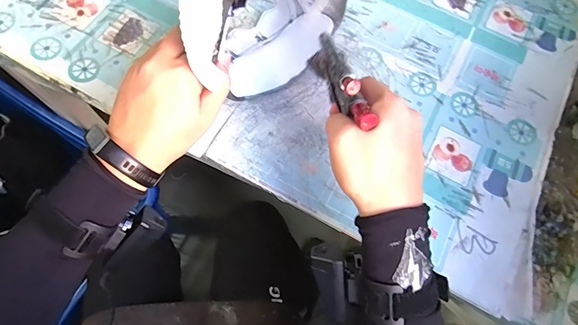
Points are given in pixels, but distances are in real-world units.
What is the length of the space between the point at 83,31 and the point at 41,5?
3.11 inches

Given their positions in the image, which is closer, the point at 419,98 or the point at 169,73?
the point at 169,73

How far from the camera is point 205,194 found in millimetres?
1194

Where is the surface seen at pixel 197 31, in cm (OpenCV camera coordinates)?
(-7.4, -10.6, 29.0)

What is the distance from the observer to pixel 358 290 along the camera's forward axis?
0.304 m

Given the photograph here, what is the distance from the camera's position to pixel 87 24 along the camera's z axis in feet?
1.714

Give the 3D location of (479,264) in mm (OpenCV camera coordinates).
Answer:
(226, 121, 429)

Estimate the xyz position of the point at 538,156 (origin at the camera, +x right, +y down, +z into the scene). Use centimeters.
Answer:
(33.5, -0.8, 48.3)

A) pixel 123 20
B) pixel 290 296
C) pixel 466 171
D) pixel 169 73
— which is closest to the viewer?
pixel 169 73

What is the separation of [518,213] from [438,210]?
0.329 feet

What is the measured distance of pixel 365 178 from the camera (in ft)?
0.913

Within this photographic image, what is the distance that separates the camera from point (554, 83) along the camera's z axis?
524 mm

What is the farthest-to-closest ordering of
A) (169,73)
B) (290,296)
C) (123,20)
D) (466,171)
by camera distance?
(290,296) → (123,20) → (466,171) → (169,73)

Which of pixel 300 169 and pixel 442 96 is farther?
pixel 442 96

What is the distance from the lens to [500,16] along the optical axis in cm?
56.3

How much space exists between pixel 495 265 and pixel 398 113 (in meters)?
0.267

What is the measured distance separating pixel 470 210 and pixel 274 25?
35.9cm

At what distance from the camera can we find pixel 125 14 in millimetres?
530

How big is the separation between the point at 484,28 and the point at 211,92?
45.6cm

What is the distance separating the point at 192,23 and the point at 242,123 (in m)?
0.201

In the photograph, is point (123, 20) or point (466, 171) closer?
point (466, 171)

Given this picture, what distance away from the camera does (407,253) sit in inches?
10.76

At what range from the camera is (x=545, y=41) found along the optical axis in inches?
21.70
